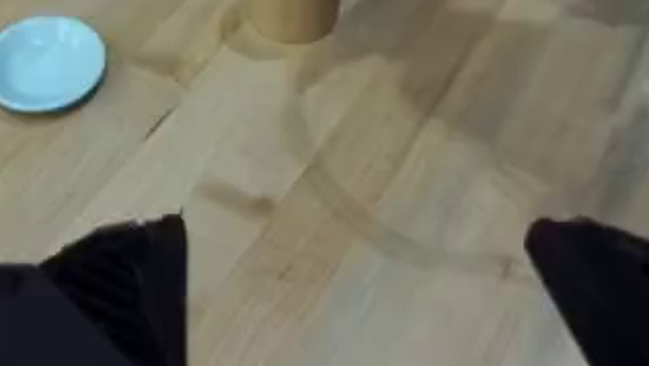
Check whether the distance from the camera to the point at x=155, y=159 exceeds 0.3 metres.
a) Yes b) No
a
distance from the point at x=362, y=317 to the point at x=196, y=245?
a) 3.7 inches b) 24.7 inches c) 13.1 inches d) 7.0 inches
a
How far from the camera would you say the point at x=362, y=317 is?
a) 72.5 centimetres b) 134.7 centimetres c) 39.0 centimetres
c
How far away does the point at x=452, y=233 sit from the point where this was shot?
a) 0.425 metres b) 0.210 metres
a
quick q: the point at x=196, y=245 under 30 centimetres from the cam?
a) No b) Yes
a
